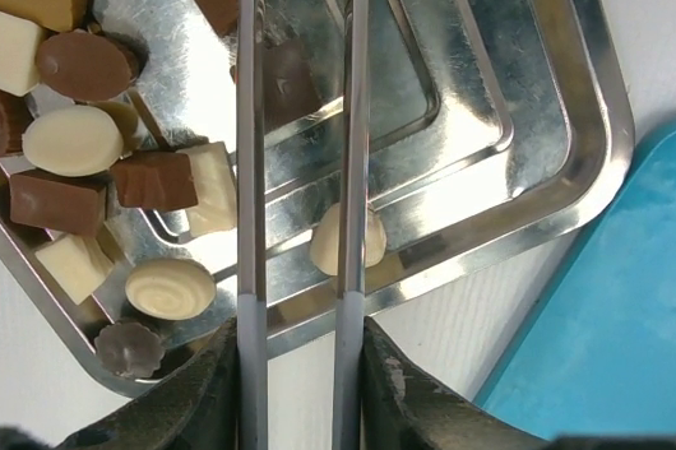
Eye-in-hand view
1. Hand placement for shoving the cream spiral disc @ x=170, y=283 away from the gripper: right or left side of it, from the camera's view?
right
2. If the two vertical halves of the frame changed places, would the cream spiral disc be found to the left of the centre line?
no
